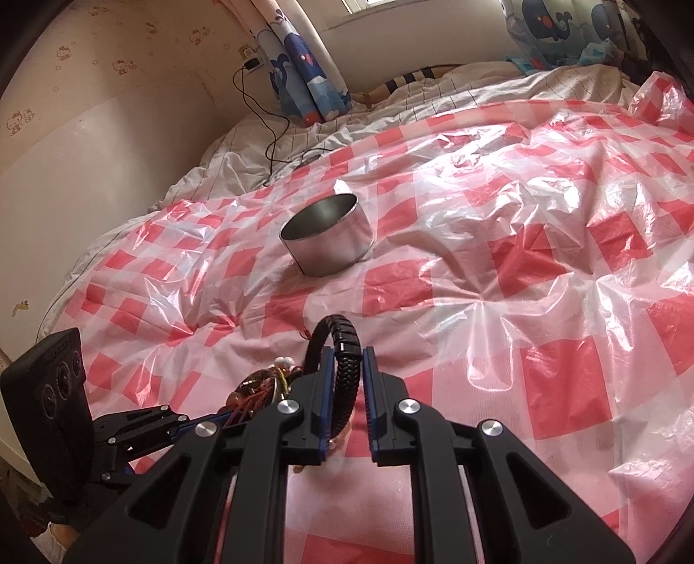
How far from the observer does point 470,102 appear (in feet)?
1.572

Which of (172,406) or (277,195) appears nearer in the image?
(172,406)

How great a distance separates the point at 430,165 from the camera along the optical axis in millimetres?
366

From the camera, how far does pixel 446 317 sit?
181mm

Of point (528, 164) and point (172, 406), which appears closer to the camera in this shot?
point (172, 406)

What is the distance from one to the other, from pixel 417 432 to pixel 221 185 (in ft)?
2.755

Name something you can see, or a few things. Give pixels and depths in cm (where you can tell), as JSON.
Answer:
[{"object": "crinkled red-and-white checked plastic sheet", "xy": [541, 242], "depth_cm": 16.8}, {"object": "charger cable", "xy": [277, 129]}]

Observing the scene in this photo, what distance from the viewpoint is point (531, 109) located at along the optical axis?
0.337m

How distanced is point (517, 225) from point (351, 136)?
25.07 inches

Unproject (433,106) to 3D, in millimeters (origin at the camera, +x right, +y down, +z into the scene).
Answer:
(222, -483, 547)

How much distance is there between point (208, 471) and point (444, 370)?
13.4 cm

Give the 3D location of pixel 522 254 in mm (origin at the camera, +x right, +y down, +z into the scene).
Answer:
(135, -29, 173)

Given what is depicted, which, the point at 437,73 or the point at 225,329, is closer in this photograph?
the point at 225,329

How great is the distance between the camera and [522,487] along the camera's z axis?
0.045m

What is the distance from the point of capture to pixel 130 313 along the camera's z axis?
0.324 metres

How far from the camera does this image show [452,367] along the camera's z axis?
145 mm

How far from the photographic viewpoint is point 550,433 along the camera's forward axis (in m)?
0.089

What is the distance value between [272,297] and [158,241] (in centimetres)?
39.1
